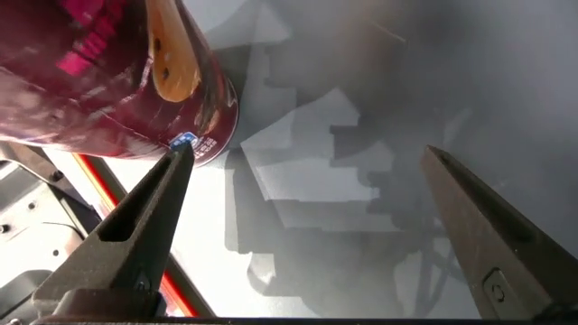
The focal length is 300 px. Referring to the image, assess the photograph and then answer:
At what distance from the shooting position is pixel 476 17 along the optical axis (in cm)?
19.8

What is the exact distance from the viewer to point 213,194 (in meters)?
0.173

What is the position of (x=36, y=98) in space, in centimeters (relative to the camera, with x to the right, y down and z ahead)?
(-5.3, -1.3, 6.2)

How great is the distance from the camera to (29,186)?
0.306 m

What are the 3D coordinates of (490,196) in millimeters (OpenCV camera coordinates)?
(61, 10, 88)

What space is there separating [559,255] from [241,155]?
0.470 ft

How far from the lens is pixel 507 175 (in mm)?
183

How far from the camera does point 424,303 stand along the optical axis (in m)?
0.170

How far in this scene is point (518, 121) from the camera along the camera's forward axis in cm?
18.9

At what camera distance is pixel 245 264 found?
16.8 cm

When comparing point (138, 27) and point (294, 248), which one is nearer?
point (138, 27)

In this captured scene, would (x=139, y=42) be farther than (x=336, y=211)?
No

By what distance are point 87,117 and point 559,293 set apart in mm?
116

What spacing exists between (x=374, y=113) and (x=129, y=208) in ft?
0.485

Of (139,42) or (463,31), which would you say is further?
(463,31)

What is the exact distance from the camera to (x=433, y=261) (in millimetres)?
173

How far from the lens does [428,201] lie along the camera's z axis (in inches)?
7.02

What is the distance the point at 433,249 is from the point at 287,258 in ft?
0.285

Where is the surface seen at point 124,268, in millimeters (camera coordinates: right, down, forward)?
(-38, 25, 68)

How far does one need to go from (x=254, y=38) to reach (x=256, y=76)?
0.025 meters

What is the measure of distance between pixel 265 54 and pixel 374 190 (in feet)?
0.356
